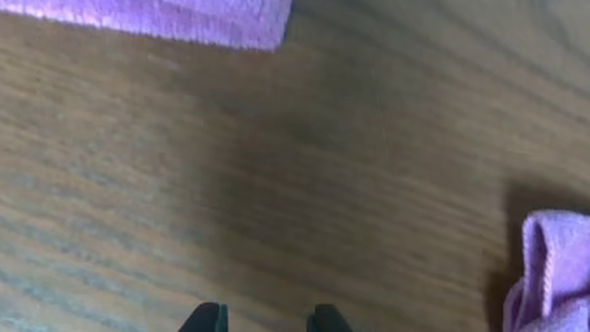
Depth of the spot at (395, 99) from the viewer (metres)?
0.256 metres
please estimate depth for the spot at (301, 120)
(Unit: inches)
9.6 inches
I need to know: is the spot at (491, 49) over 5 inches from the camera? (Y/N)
Y
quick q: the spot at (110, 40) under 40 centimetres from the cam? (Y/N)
Y
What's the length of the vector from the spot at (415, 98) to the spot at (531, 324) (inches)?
4.1 inches
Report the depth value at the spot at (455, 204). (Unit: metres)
0.253 metres
